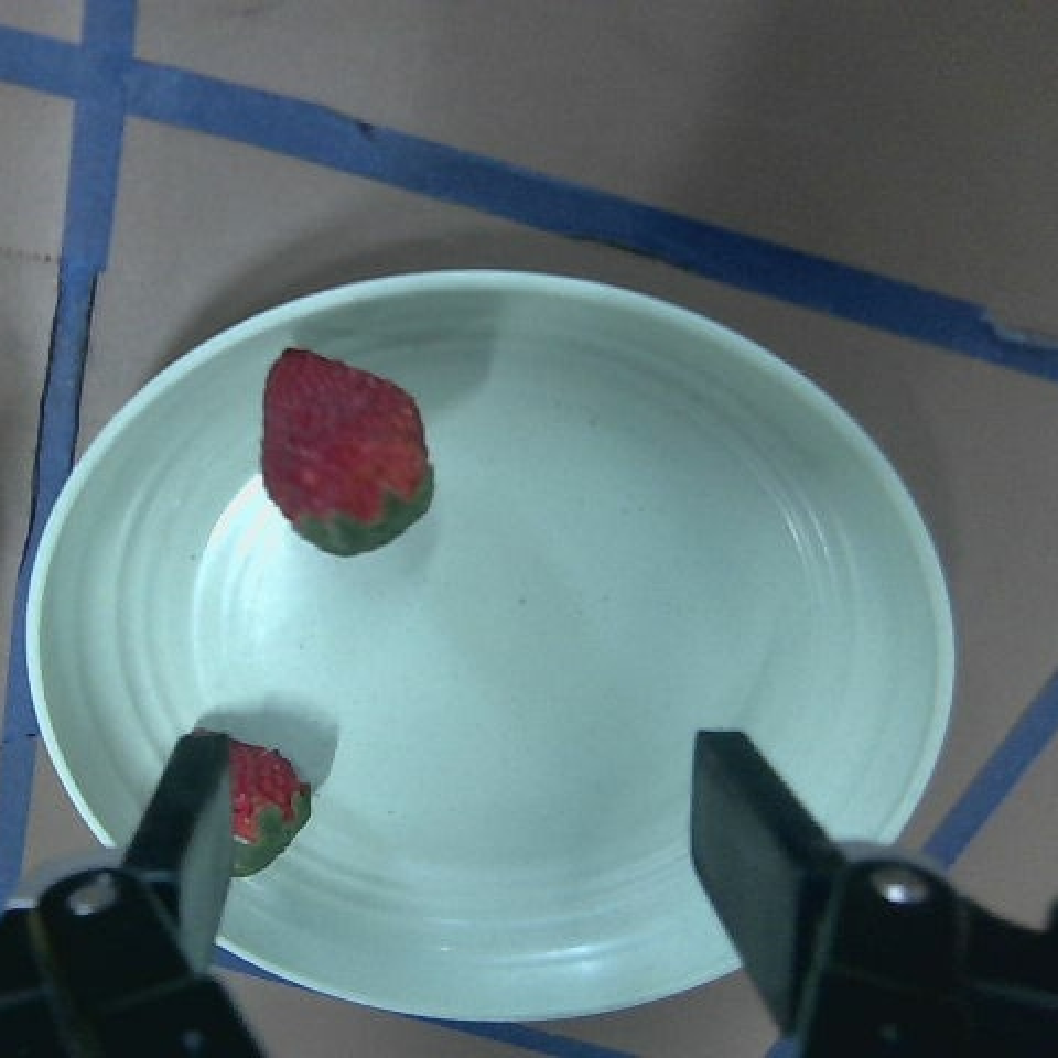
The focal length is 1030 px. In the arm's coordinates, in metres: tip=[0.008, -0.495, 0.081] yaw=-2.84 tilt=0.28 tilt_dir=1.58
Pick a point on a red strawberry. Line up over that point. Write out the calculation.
Red strawberry: at (349, 472)
Spot straight below the gripper: (474, 544)
Gap right in the picture ≈ -0.022 m
Gap up in the picture ≈ 0.030 m
Picture right, in the arm's axes = (cos(yaw), sin(yaw)) = (cos(-2.84), sin(-2.84)) = (-0.955, -0.297)
Picture up, in the arm's axes = (-sin(yaw), cos(yaw)) = (0.297, -0.955)
Move = gap right × picture right + gap up × picture up = -0.022 × (-0.955, -0.297) + 0.030 × (0.297, -0.955) = (0.030, -0.022) m
New position = tip + move = (0.008, -0.495) + (0.030, -0.022) = (0.038, -0.517) m
Length of the move = √(0.030² + (-0.022)²) = 0.037 m
Lined up before moving (within 0.02 m)? 0.037 ≥ 0.02, so no
